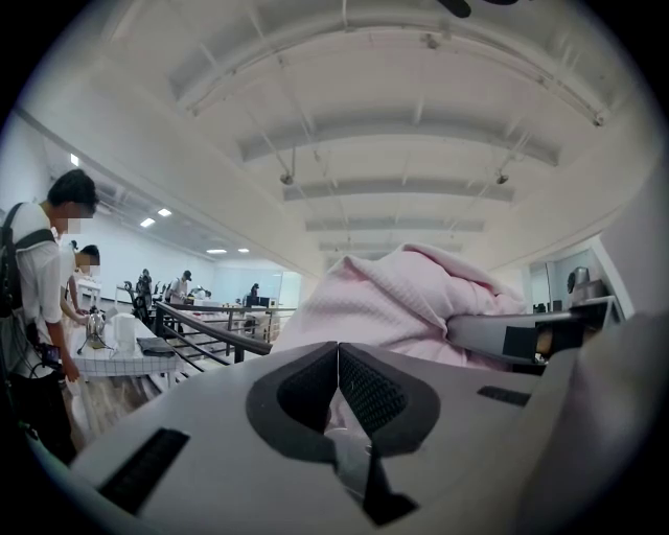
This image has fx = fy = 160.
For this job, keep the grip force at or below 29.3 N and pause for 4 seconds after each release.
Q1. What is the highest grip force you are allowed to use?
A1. The highest grip force I may use is 29.3 N.

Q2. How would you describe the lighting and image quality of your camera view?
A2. The scene is brightly lit but a little soft and hazy, with strong fisheye distortion and dark corners.

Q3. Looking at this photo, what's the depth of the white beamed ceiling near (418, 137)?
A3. 1.63 metres.

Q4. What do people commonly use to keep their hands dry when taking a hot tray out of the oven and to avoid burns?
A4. Oven gloves

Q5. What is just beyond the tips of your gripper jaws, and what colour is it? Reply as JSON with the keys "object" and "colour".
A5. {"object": "cloth", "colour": "pale pink"}

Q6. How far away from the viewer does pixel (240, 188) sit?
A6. 2.37 metres.

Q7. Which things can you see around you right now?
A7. I can see a pale pink cloth, a dark railing, tables with items on them, several people and a white ceiling with beams.

